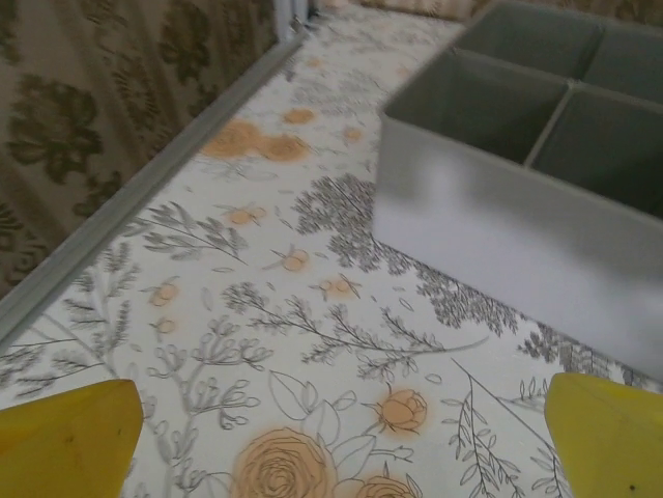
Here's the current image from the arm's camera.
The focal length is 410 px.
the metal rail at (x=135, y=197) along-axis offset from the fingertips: 18 cm
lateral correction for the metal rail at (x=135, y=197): left: 13 cm
